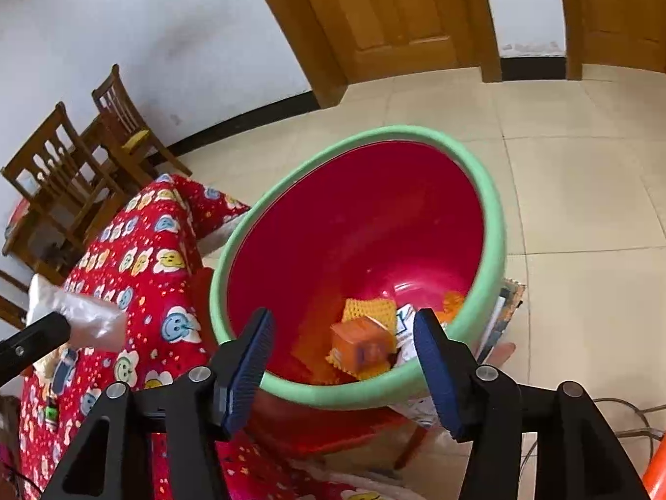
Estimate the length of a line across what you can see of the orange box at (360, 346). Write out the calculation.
True span ≈ 7.9 cm
Edges: (332, 344), (393, 349)
Apparent span = √((393 − 332)² + (349 − 344)²) = 61 px
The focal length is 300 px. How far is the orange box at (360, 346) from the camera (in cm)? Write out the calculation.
Distance from the camera = focal length × true span / apparent span = 300 × 7.9 / 61 = 38.9 cm
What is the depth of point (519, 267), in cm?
68.3
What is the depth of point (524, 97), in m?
1.07
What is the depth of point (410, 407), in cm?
34.8
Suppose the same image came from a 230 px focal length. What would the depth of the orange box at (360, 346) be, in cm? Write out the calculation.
Distance from the camera = focal length × true span / apparent span = 230 × 7.9 / 61 = 29.8 cm
